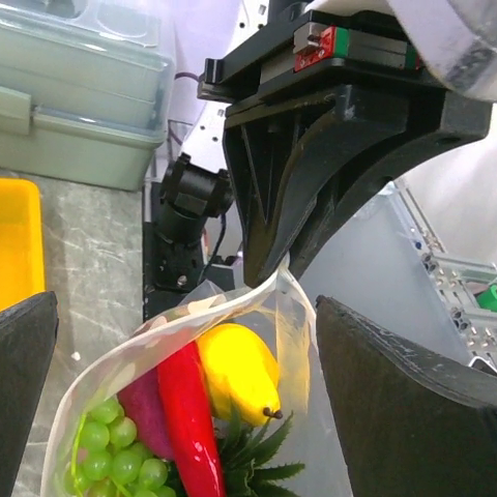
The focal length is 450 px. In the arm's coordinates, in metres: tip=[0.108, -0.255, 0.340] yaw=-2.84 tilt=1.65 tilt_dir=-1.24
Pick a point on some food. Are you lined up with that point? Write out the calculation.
Food: pixel (183, 399)
Where the gripper would land if it went straight down: (106, 479)
Error right in the picture ~ 0.038 m
Error up in the picture ~ 0.041 m
Picture right, in the arm's axes = (cos(yaw), sin(yaw)) = (cos(-2.84), sin(-2.84)) = (-0.955, -0.297)
Picture up, in the arm's axes = (-sin(yaw), cos(yaw)) = (0.297, -0.955)
Move = error right * picture right + error up * picture up = 0.038 * (-0.955, -0.297) + 0.041 * (0.297, -0.955) = (-0.024, -0.050) m
New position = tip + move = (0.108, -0.255) + (-0.024, -0.050) = (0.084, -0.305) m
Distance to move = sqrt((-0.024)**2 + (-0.050)**2) = 0.055 m
Lined up (within 0.02 m)? 0.055 >= 0.02, so no
